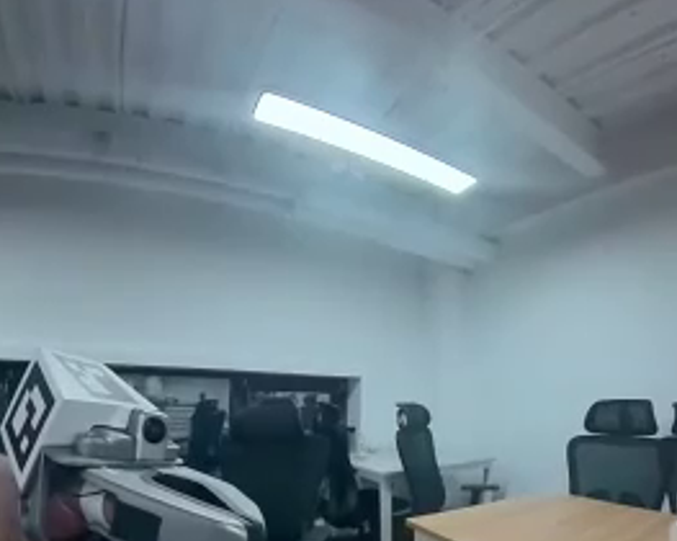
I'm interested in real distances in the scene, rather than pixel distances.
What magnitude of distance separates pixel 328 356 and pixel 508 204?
158.3cm

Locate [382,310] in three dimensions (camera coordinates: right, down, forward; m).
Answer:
(0.316, 0.287, 2.949)

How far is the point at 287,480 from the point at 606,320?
67.40 inches

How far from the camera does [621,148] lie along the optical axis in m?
1.81

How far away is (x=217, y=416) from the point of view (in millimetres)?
2302

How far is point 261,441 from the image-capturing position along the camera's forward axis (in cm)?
134.8

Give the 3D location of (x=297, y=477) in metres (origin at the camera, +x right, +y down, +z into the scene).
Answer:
(-0.180, 0.697, 1.268)

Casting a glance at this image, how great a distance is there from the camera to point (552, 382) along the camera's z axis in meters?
1.92

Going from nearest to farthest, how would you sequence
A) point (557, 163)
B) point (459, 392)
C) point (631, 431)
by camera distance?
point (631, 431) → point (557, 163) → point (459, 392)

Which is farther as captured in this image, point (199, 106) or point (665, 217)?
point (199, 106)

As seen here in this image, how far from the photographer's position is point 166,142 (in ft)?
7.84

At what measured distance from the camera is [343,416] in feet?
8.59

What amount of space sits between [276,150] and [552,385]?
2157mm

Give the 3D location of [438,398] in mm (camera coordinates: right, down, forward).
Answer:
(752, 969, 2863)

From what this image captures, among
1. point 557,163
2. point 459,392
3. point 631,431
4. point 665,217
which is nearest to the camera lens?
point 631,431

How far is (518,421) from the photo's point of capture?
6.830ft

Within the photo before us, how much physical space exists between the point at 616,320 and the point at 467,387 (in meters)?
1.24

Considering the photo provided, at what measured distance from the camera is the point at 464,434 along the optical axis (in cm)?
251.5

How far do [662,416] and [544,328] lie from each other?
90.0 cm

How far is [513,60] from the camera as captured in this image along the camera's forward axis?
1.69 metres

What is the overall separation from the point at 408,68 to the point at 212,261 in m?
1.58

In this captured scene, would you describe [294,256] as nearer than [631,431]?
No

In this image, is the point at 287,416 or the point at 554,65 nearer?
the point at 287,416
